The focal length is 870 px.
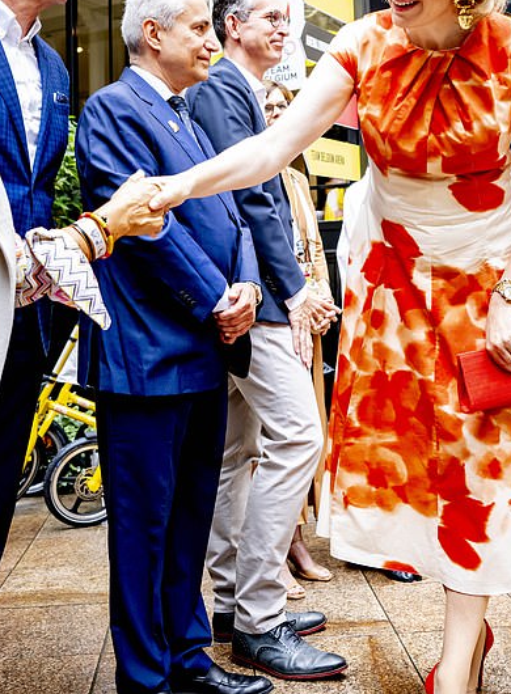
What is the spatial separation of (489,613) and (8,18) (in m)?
2.50

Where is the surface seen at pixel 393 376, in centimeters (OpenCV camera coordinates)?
(35, 7, 223)

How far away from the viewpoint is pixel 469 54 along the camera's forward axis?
2.01 metres

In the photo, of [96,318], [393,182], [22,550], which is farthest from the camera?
[22,550]

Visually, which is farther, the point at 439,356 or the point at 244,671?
the point at 244,671

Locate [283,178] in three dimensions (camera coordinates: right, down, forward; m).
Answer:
(0.11, -0.68, 3.48)

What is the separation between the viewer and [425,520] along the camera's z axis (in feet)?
7.23

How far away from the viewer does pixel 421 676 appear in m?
2.58

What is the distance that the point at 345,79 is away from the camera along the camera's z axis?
6.99ft

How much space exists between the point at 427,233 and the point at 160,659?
1277 millimetres

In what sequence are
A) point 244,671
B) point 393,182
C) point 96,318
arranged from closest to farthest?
point 96,318 → point 393,182 → point 244,671

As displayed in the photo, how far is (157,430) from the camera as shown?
7.43 feet

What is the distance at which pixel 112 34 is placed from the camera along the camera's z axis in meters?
8.50

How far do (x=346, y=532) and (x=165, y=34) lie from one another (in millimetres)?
1460

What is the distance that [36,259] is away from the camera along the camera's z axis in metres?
1.70

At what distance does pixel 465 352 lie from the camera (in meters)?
2.09

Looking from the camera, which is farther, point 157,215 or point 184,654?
point 184,654

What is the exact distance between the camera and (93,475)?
4805 mm

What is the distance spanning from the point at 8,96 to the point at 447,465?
4.64 ft

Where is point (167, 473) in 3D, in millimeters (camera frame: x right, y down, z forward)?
(-230, 327, 2285)

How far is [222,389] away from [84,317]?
46 cm

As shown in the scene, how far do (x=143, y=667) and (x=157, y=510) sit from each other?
0.39 m

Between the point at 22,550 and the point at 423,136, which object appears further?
the point at 22,550
